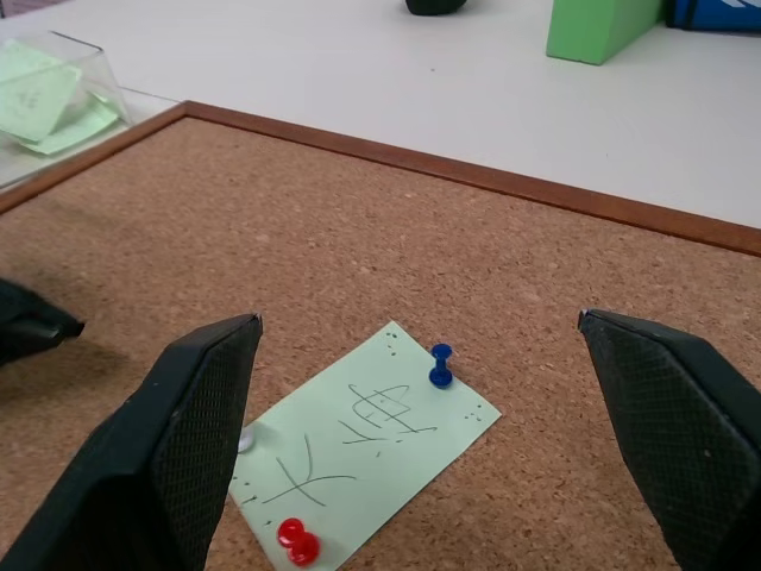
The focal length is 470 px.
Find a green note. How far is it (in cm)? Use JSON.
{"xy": [356, 447], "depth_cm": 13.8}
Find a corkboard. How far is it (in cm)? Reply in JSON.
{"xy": [237, 237], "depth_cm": 21.6}
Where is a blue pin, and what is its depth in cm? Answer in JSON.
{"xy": [442, 364], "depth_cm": 14.6}
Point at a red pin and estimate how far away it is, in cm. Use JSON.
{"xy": [297, 541], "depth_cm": 11.6}
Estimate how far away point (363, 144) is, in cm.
27.1
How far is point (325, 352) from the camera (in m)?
0.165
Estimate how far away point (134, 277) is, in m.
0.200
